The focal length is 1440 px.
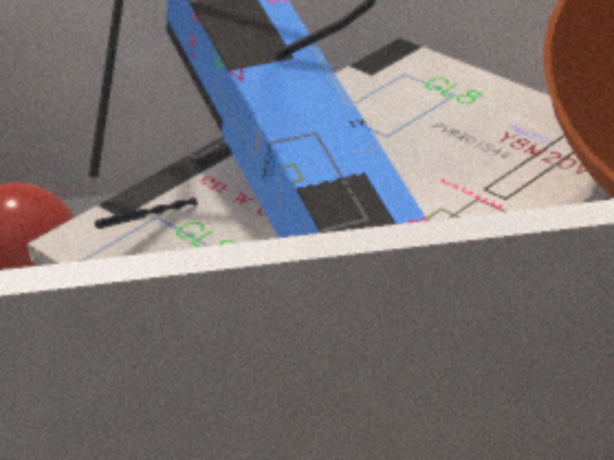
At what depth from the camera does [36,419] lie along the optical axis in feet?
1.403

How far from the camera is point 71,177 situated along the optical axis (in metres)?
0.833

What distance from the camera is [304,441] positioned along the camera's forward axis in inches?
17.82

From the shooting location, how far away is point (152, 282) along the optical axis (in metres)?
0.408

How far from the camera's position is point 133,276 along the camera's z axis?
408 mm
